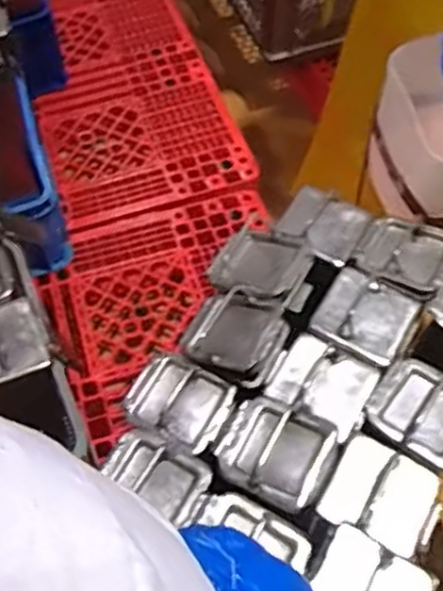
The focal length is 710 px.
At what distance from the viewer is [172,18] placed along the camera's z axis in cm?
206.1

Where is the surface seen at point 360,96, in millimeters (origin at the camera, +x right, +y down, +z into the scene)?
(313, -451, 1635)

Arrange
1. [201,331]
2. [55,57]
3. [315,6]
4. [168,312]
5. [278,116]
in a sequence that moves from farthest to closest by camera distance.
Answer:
[278,116] → [55,57] → [315,6] → [168,312] → [201,331]

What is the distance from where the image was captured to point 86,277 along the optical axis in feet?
5.35

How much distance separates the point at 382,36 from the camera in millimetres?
1530

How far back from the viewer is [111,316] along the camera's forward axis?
1598 mm

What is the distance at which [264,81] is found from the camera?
2.16 metres

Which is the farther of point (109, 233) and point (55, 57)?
point (55, 57)

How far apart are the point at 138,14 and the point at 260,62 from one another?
39.3 centimetres

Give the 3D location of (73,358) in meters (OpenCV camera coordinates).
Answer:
(-0.333, 0.141, 1.580)

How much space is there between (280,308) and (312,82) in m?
1.47

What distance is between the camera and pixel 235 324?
0.88 metres

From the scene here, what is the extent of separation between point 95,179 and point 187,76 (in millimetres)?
431

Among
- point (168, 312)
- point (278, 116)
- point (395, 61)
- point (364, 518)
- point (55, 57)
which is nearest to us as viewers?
point (364, 518)

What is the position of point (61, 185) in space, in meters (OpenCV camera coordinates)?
(-0.403, -0.279, 1.769)

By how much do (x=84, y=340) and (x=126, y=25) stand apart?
1.02 metres

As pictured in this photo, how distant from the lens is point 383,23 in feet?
4.96

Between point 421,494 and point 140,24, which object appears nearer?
point 421,494

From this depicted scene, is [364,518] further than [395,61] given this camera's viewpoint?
No

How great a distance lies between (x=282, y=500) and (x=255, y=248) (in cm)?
32.8

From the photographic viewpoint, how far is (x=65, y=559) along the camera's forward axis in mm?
179

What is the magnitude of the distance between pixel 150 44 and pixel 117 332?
0.92 meters

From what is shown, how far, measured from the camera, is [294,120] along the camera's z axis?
7.239 feet
